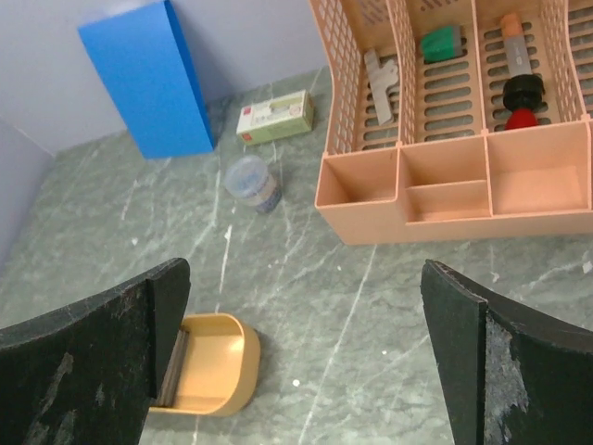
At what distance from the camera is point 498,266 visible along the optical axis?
0.384m

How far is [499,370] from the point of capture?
8.3 cm

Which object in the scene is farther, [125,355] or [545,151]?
[545,151]

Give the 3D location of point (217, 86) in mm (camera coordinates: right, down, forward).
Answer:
(-139, -239, 715)

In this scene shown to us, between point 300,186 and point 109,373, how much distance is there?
0.462m

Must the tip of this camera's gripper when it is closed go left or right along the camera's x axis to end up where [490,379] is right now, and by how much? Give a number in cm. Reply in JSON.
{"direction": "right", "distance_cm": 4.0}

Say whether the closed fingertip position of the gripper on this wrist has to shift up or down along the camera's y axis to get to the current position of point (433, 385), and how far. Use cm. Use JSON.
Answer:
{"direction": "down", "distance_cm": 13.1}

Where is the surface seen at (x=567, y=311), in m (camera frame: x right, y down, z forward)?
(0.240, 0.078, 0.340)

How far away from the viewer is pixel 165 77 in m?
0.625

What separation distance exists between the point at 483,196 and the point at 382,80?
24.9 centimetres

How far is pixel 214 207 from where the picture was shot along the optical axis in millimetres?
602

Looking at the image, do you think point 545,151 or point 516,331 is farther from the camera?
point 545,151

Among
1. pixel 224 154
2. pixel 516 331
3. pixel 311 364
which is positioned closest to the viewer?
pixel 516 331

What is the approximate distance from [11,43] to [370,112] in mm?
598

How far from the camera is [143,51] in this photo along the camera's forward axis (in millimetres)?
613

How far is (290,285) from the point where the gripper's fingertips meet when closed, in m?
0.335

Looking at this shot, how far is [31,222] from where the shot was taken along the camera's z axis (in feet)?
2.657

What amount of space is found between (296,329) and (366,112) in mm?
303

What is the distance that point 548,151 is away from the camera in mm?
351

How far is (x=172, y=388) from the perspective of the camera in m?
0.469

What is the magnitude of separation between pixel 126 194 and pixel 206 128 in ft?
0.633

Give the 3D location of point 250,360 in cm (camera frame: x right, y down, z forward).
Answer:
(-4.7, 14.4, 42.5)

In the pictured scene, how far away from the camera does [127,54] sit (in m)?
0.623

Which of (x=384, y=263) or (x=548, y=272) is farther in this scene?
(x=384, y=263)

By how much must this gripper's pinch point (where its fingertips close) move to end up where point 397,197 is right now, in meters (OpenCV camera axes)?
(0.093, -0.042, 0.224)

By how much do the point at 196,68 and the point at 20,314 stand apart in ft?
1.636

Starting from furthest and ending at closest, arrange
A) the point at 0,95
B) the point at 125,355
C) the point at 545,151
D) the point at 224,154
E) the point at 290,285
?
the point at 0,95 → the point at 224,154 → the point at 290,285 → the point at 545,151 → the point at 125,355
